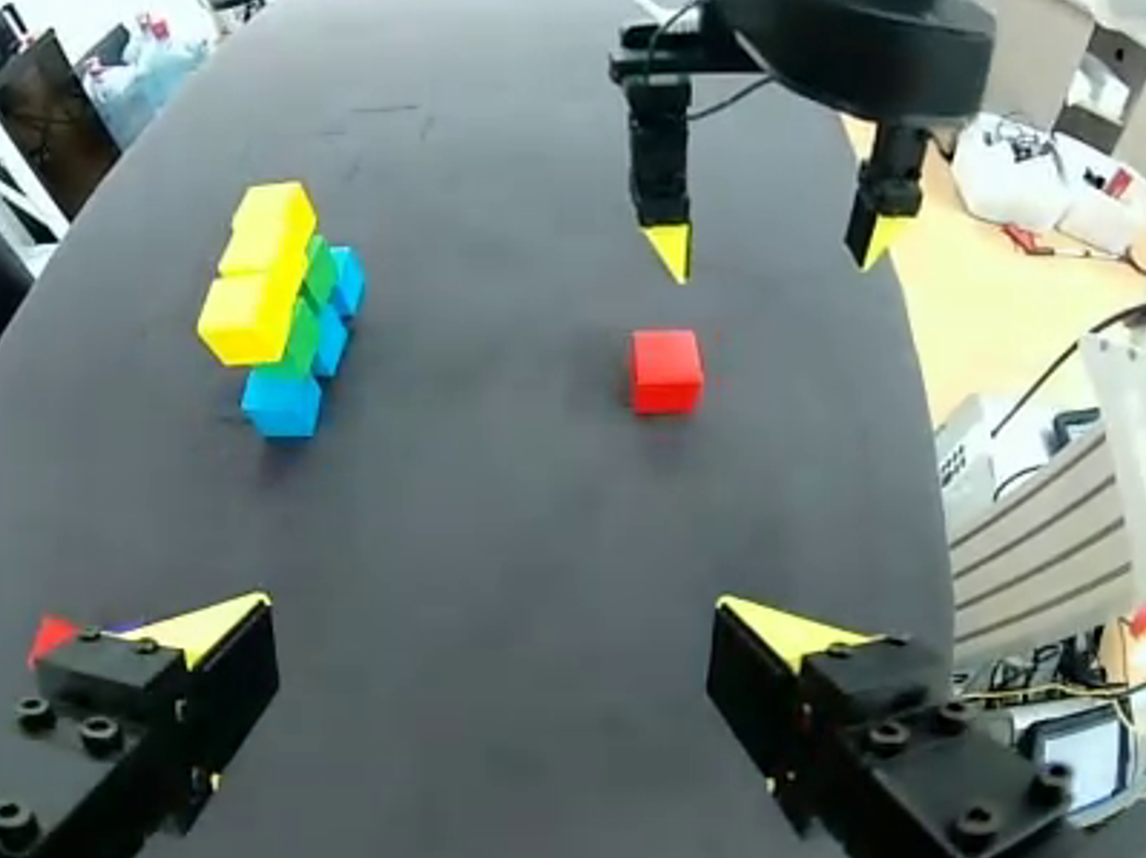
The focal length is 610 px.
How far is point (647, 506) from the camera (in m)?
0.271
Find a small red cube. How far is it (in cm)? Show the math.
Position in the image: (664, 360)
Endpoints: (666, 331), (666, 411)
Apparent size = 411 - 331 = 80 px
True size: about 3.9 cm
Distance = focal length * true size / apparent size = 610 * 3.9 / 80 = 29.7 cm
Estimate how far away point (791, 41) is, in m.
0.114
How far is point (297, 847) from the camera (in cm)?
19.9
